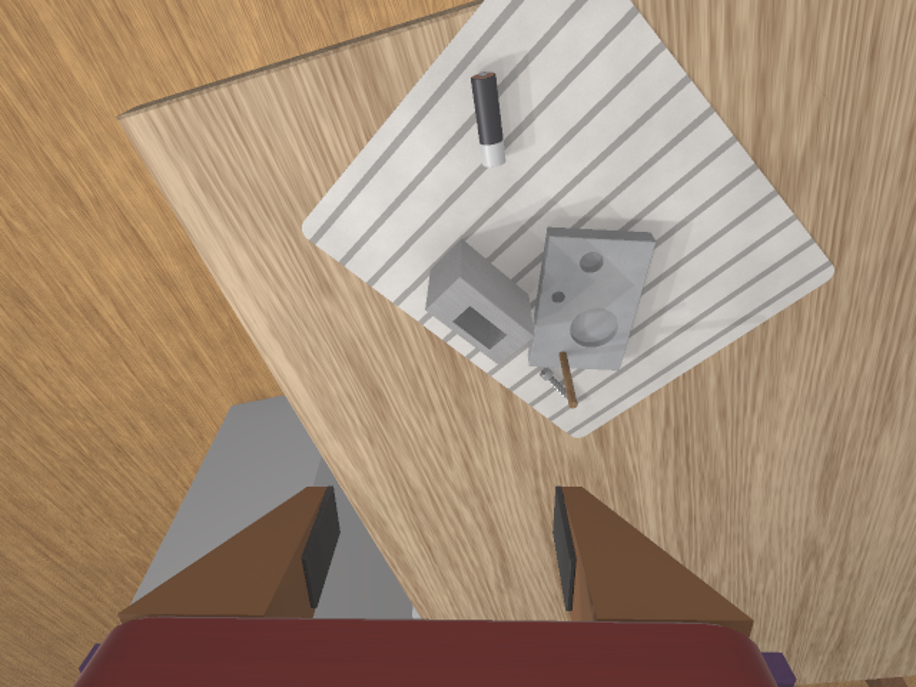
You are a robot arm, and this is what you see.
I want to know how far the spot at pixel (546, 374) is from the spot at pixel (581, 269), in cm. approx. 10 centimeters
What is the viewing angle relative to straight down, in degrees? approx. 37°
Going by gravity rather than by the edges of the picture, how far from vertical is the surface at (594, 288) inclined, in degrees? approx. 90°
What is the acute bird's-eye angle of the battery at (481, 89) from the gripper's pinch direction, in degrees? approx. 82°
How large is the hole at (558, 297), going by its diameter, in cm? approx. 1 centimeter
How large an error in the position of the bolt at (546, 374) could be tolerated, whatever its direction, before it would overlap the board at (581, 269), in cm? approx. 1 centimeter
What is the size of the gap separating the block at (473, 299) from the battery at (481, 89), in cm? approx. 5 centimeters
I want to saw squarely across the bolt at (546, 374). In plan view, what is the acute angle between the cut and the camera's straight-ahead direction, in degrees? approx. 49°
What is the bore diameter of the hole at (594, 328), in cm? approx. 3 centimeters
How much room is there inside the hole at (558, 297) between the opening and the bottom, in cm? approx. 1 centimeter
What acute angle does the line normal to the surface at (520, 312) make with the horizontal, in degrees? approx. 0°
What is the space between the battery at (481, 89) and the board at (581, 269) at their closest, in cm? approx. 6 centimeters
